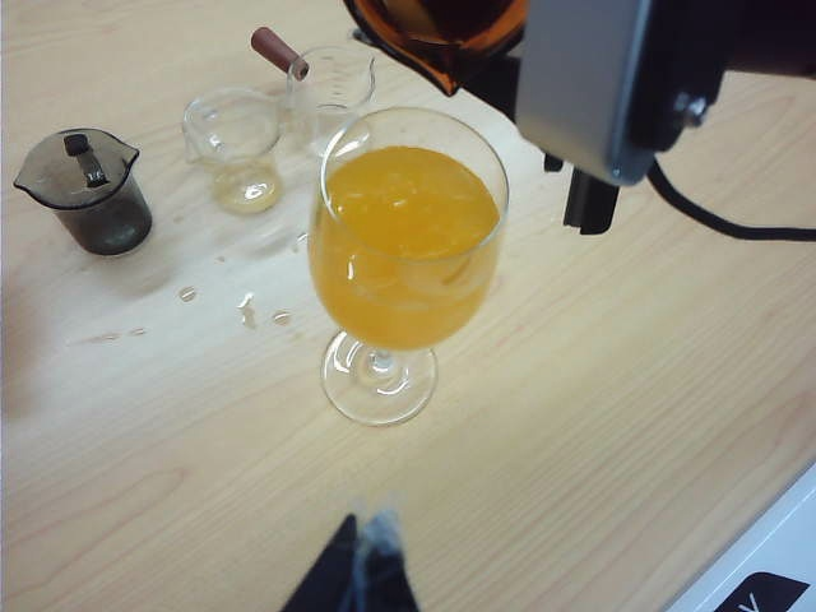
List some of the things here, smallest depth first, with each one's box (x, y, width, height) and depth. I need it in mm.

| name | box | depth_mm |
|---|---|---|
| wine glass | [309, 107, 200, 318] | 220 |
| glass cup with handle | [287, 46, 88, 110] | 470 |

